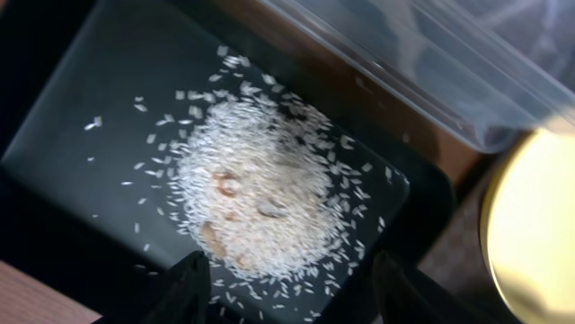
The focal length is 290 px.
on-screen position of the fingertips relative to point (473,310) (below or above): above
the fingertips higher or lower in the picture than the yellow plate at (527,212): lower
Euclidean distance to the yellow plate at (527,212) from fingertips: 22.3 cm
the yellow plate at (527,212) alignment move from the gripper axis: right: 18.3 cm; down: 6.0 cm
